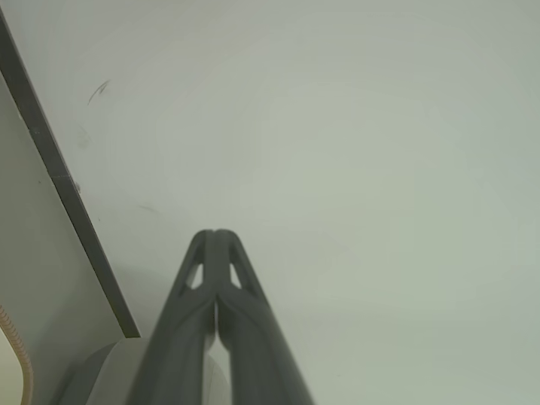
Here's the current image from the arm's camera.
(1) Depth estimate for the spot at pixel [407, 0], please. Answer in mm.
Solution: 529
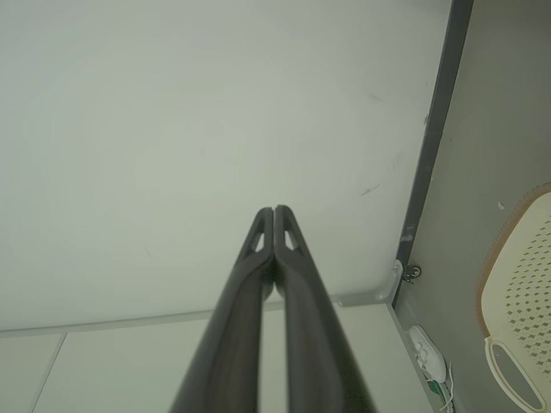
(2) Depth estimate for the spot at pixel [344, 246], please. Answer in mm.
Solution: 977
